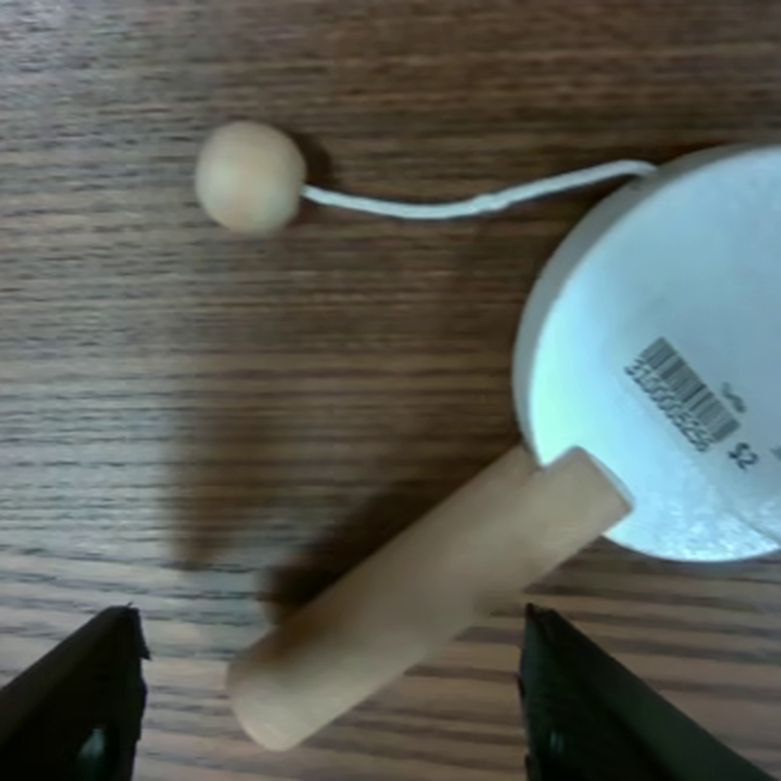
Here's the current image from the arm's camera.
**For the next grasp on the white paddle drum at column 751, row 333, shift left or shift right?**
right

